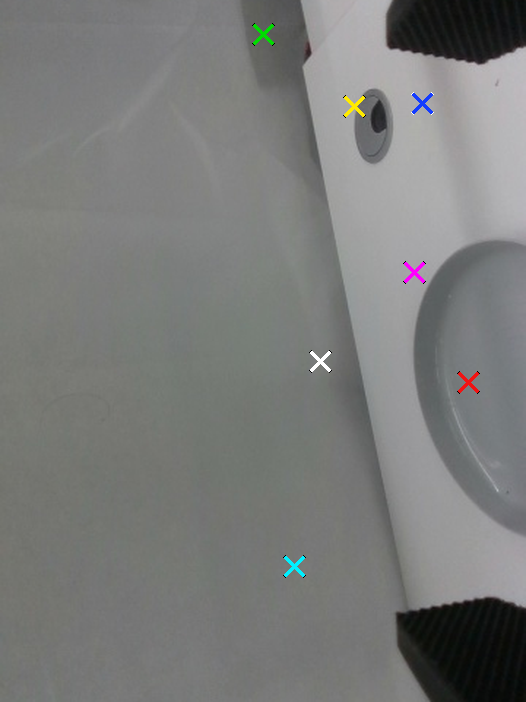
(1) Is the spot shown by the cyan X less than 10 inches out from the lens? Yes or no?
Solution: no
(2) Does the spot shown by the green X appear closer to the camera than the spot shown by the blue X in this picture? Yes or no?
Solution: no
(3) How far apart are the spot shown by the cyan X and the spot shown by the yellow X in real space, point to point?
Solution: about 16.0 inches
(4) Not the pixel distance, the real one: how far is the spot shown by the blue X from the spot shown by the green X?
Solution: about 11.1 inches
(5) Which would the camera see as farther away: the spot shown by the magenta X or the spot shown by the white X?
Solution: the spot shown by the white X
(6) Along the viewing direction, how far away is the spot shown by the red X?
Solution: about 18.5 inches
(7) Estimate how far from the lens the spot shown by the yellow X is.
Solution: about 22.3 inches
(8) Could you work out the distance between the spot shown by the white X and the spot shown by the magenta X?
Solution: about 6.0 inches
